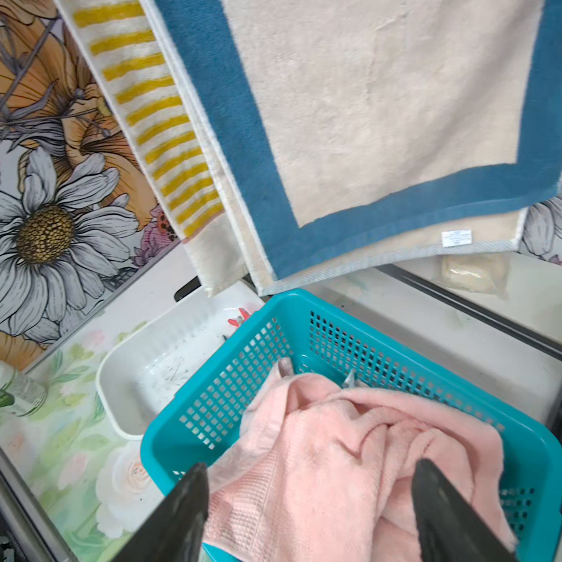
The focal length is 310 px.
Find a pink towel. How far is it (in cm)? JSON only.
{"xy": [310, 484], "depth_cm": 30.8}
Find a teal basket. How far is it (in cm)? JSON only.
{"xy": [297, 329], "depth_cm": 45.3}
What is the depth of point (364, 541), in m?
0.275
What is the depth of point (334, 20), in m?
0.241
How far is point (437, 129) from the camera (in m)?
0.307
